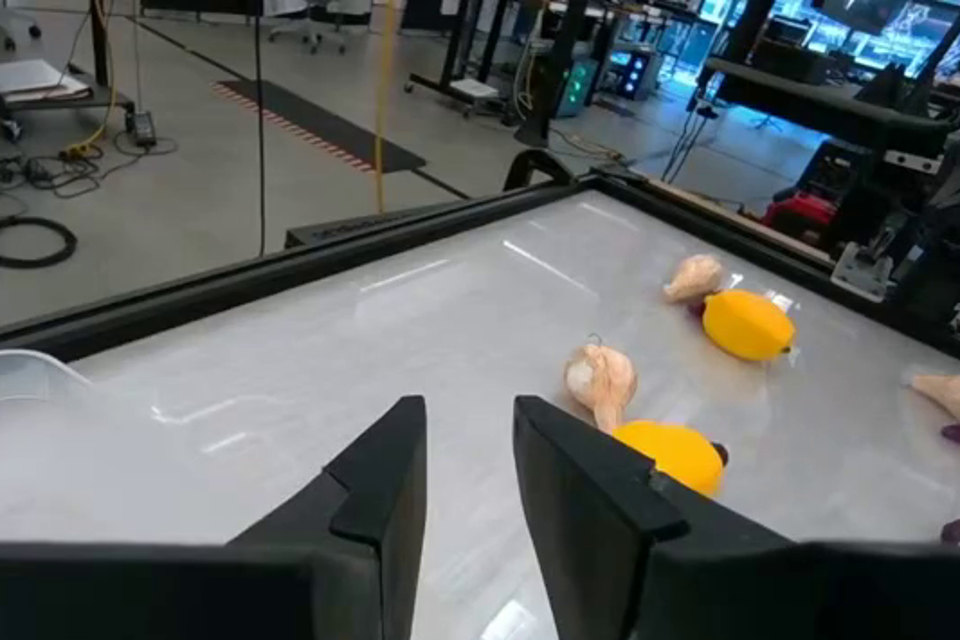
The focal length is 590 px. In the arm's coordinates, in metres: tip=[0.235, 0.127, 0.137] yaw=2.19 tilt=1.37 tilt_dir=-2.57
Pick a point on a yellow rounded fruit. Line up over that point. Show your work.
Yellow rounded fruit: pixel (748, 325)
Where the gripper would land: below the picture
Gap right in the picture ~ 0.276 m
Gap up in the picture ~ 0.302 m
Picture right, in the arm's axes = (cos(yaw), sin(yaw)) = (cos(2.19), sin(2.19)) = (-0.580, 0.814)
Picture up, in the arm's axes = (-sin(yaw), cos(yaw)) = (-0.814, -0.580)
Move = gap right * picture right + gap up * picture up = 0.276 * (-0.580, 0.814) + 0.302 * (-0.814, -0.580) = (-0.406, 0.050) m
Goal = tip + move = (0.235, 0.127) + (-0.406, 0.050) = (-0.171, 0.177) m
Distance to move = sqrt((-0.406)**2 + 0.050**2) = 0.409 m
Lined up before the move (within 0.02 m)? 0.409 >= 0.02, so no
